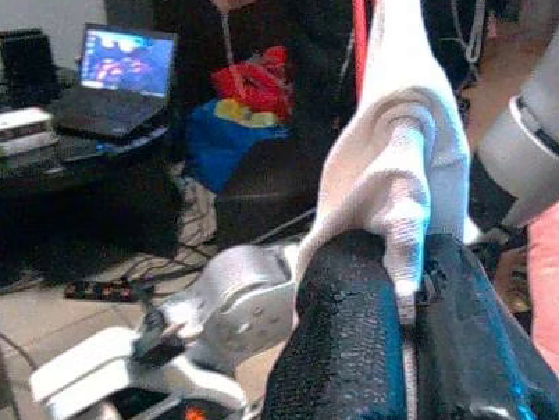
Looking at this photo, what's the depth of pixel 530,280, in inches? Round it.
~33 in
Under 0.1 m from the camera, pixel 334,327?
Yep
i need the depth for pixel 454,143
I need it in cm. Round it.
~9 cm
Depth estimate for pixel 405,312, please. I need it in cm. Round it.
~7 cm
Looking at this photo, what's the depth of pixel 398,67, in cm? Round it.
~8 cm
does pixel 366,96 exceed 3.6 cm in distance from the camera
Yep
